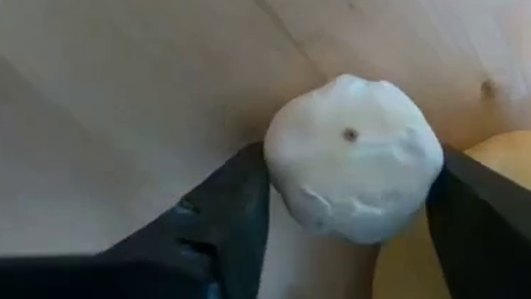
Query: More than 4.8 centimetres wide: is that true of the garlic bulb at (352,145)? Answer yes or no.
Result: No
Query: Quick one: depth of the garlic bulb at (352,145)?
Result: 3.5 inches
